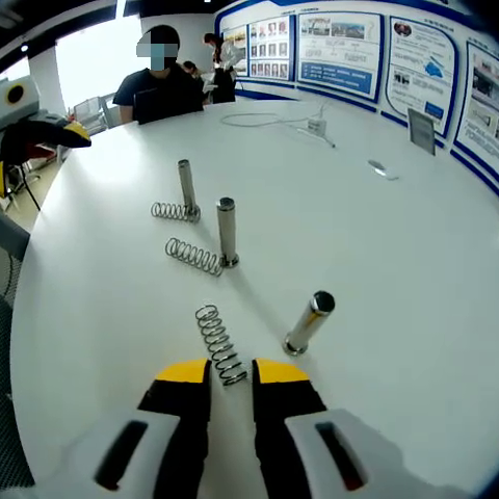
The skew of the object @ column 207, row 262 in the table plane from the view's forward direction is 66°.
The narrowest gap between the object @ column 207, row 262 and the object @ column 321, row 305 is 7 cm.
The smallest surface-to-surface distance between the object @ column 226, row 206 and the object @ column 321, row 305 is 7 cm.
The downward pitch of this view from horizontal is 46°.
